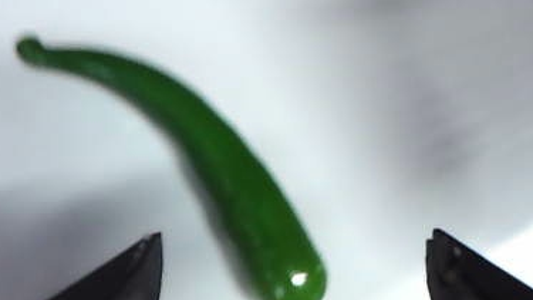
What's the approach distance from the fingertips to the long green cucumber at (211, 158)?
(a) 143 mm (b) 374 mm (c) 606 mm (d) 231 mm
a
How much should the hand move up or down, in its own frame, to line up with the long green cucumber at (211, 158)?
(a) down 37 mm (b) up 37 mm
a
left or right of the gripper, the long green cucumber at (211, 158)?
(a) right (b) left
b
